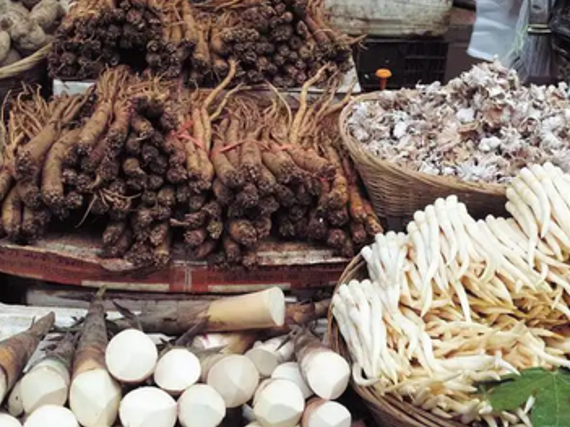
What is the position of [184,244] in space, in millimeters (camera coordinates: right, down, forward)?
(-295, 90, 3081)

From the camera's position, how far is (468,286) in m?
2.63

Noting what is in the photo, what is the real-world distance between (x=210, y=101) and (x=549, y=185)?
119 centimetres

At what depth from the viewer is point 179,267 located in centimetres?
304

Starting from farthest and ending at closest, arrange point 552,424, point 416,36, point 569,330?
point 416,36 → point 569,330 → point 552,424

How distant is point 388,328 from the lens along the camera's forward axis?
2556 millimetres

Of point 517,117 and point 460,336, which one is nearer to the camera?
point 460,336

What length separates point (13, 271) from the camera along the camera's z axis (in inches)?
122

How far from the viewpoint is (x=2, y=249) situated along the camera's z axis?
3058 millimetres

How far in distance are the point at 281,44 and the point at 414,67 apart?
3.86ft

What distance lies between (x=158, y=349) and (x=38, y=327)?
35 centimetres

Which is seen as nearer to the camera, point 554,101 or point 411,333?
point 411,333

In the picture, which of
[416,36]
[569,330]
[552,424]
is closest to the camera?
[552,424]

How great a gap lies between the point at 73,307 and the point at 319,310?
29.6 inches

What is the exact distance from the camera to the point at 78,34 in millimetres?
3589

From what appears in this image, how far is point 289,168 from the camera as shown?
2971 millimetres

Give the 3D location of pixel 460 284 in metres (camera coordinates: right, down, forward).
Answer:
(0.44, 0.18, 2.60)

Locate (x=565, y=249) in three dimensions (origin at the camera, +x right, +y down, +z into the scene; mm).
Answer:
(724, 93, 2636)

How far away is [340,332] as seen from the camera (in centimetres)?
271

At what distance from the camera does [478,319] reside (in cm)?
260

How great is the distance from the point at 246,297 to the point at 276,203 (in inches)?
13.3

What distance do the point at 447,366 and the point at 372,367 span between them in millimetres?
177

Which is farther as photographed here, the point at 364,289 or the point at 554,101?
the point at 554,101
